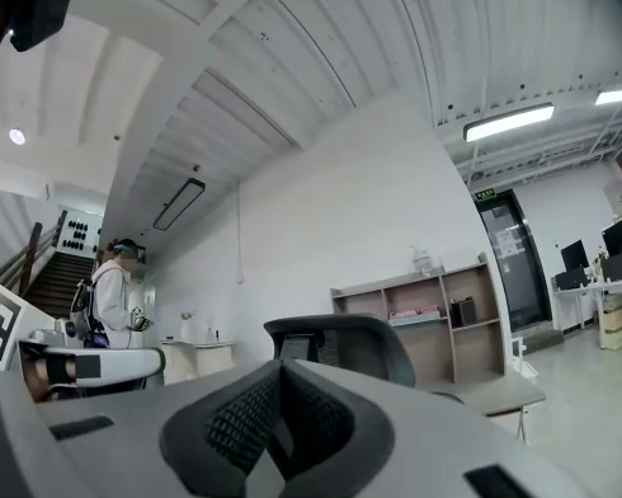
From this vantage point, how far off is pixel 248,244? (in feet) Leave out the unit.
6.3
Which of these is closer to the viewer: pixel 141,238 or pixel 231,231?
pixel 231,231
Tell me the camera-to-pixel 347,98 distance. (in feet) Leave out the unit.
5.1
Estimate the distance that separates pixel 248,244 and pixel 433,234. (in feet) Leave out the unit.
5.3
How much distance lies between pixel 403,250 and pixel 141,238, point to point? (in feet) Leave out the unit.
13.6
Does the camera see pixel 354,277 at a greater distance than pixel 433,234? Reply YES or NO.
YES
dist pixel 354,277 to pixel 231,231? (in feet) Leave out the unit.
5.0
